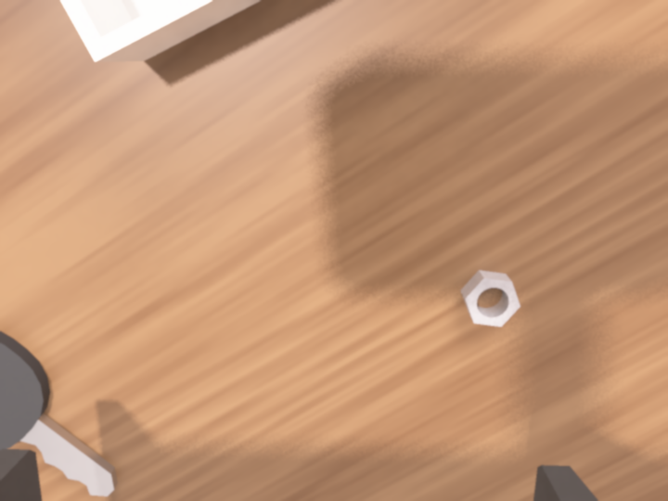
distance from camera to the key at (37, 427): 13.4 cm
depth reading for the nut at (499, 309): 12.7 cm
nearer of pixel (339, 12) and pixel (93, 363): Pixel (339, 12)
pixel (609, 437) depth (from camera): 13.8 cm
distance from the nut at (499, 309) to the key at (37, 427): 10.1 cm
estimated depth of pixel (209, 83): 11.6 cm
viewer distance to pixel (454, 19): 11.3 cm
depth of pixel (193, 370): 13.4 cm
